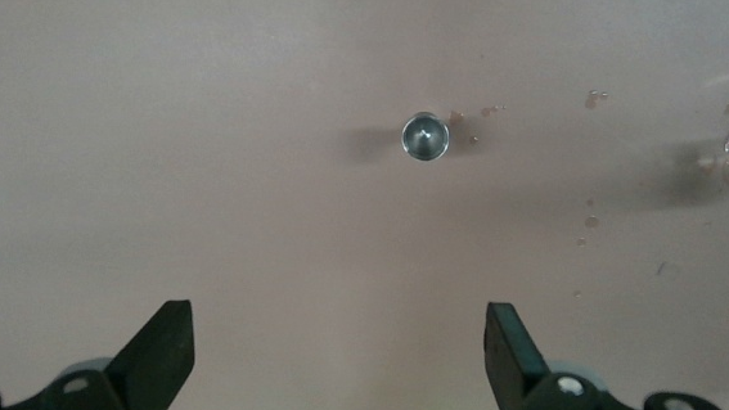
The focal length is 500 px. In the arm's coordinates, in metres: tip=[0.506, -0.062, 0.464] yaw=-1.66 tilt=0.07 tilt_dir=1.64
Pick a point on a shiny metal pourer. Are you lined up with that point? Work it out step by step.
Shiny metal pourer: pixel (424, 139)
Going straight down, the gripper lands at: (387, 156)
Gap right in the picture ~ 0.046 m
Gap up in the picture ~ 0.024 m
Picture right, in the arm's axes = (cos(yaw), sin(yaw)) = (cos(-1.66), sin(-1.66)) = (-0.089, -0.996)
Picture up, in the arm's axes = (-sin(yaw), cos(yaw)) = (0.996, -0.089)
Move = gap right * picture right + gap up * picture up = 0.046 * (-0.089, -0.996) + 0.024 * (0.996, -0.089) = (0.020, -0.048) m
Goal = tip + move = (0.506, -0.062) + (0.020, -0.048) = (0.526, -0.110) m
Length of the move = sqrt(0.020**2 + (-0.048)**2) = 0.052 m
Lined up (within 0.02 m)? 0.052 >= 0.02, so no
